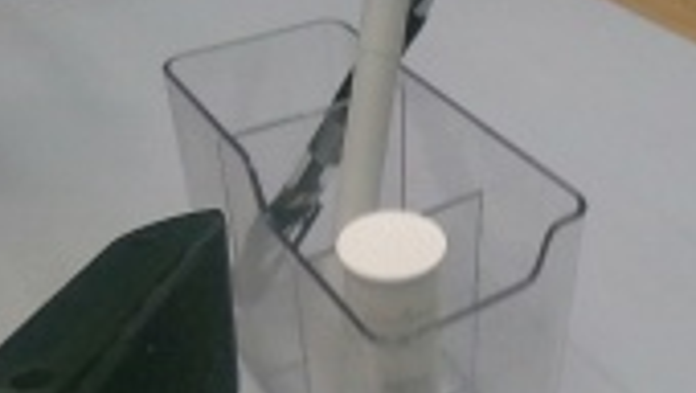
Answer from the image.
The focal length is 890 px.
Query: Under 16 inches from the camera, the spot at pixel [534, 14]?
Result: No
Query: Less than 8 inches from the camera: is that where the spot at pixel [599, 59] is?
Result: No
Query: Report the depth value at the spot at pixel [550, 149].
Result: 16.4 inches from the camera.
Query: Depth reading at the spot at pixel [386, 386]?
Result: The camera is 8.0 inches from the spot at pixel [386, 386].
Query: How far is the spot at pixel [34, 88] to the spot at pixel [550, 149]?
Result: They're about 10.3 inches apart.
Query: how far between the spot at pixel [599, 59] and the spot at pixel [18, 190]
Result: Roughly 12.0 inches.
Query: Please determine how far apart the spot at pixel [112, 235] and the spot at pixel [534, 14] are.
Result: They're about 11.8 inches apart.
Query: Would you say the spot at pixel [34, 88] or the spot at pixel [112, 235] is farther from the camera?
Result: The spot at pixel [34, 88], by depth.
